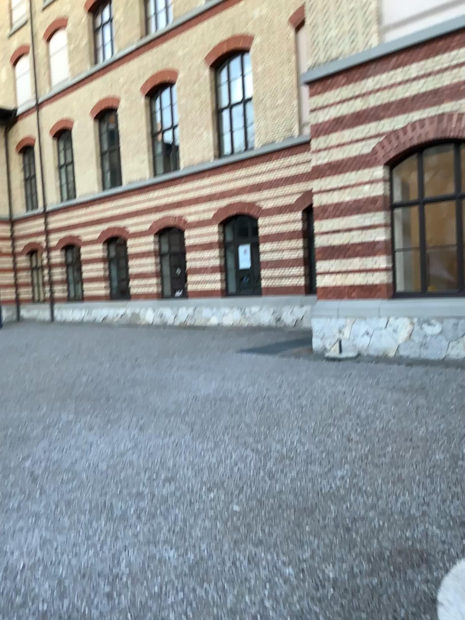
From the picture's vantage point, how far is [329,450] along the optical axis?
172 inches

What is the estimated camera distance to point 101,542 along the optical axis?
3.09 metres

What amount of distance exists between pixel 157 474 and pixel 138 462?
35 cm

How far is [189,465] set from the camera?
4258 millimetres

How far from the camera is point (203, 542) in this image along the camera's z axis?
303 centimetres

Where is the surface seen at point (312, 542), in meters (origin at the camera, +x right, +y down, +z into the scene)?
(0.46, 1.37, 2.95)

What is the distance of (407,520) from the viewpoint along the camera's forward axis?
3.13 meters

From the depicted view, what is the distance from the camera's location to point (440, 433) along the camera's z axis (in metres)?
4.52

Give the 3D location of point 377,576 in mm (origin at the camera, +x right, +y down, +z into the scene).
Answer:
(735, 1373, 2588)

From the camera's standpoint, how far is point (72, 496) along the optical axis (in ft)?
12.3

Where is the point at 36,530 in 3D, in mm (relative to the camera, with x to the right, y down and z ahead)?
(-1250, 1455, 3299)

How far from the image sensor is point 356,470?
3943mm

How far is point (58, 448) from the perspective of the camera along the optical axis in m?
4.80

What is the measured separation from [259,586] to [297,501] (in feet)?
3.15

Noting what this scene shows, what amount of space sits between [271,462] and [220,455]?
18.8 inches
